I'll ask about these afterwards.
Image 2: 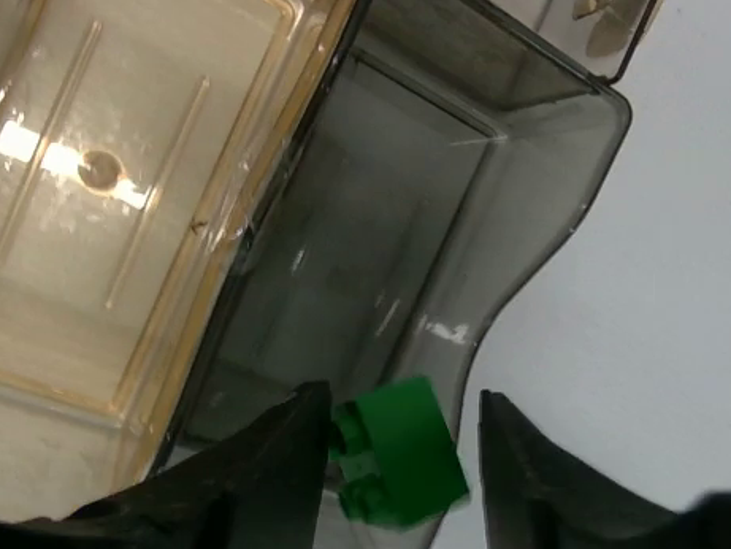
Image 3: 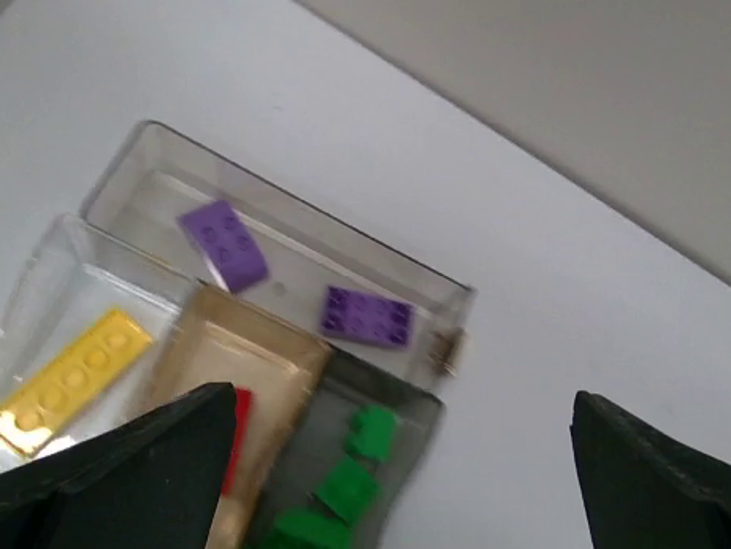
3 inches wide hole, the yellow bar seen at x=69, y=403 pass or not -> Yes
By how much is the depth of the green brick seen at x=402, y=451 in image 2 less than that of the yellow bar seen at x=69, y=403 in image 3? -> 8.7 inches
